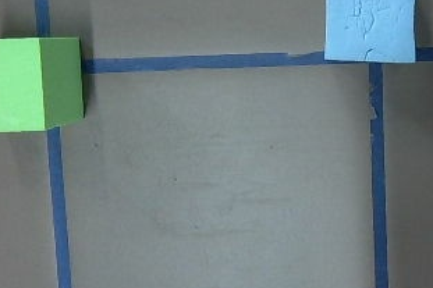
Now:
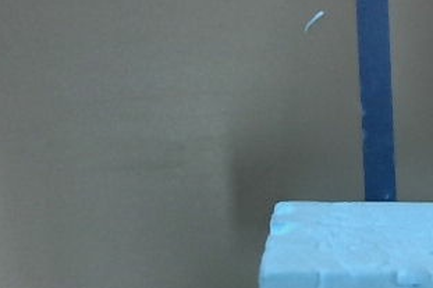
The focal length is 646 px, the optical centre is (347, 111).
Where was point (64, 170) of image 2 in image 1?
out of view
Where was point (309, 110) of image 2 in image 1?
out of view
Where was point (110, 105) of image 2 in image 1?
out of view
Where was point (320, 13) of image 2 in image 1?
out of view
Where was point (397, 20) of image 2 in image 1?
out of view
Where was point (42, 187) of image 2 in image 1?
out of view
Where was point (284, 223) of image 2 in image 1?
out of view
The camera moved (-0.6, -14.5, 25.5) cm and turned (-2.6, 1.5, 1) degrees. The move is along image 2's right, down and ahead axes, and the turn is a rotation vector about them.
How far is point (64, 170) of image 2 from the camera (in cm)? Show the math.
Same point in image 1: out of view, so can't triangulate
Estimated depth ≈ 19.9 cm
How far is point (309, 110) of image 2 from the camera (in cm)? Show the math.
Same point in image 1: out of view, so can't triangulate
Estimated depth ≈ 19.7 cm
